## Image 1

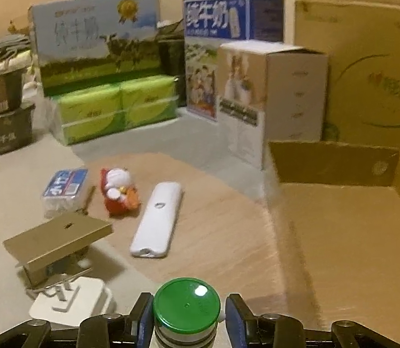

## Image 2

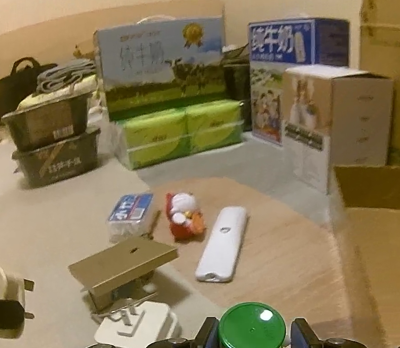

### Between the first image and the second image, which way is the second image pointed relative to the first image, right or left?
Left

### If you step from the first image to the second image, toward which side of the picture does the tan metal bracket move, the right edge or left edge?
Right edge

